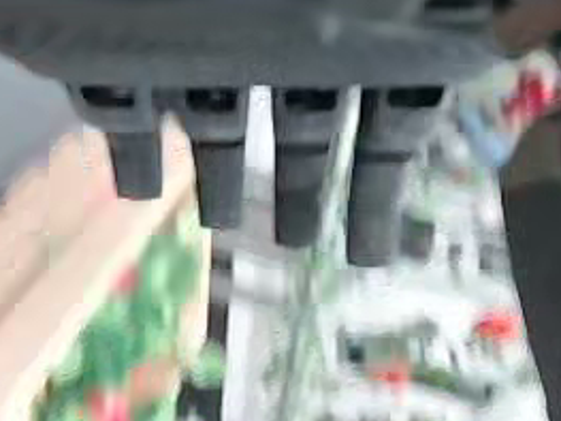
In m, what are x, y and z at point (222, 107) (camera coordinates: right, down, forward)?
(-0.010, -0.018, 0.118)

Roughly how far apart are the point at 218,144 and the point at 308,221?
36 mm

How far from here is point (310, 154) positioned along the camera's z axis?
0.13m

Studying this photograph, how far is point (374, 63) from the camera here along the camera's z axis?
0.251 feet

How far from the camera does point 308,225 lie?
16.1 cm

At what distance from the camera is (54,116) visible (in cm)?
53.1

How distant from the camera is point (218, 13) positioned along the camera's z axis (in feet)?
0.21

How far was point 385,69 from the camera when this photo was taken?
0.08 metres

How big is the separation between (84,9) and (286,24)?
0.064 ft

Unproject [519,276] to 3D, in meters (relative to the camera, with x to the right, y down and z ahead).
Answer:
(0.029, 0.008, 0.079)

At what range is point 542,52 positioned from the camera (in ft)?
0.22

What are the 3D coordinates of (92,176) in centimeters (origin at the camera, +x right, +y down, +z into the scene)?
(-14.7, -2.7, 50.3)

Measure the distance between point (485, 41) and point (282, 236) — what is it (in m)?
0.10

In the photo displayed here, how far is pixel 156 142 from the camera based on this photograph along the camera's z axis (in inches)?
5.47

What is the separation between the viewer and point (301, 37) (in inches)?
2.74
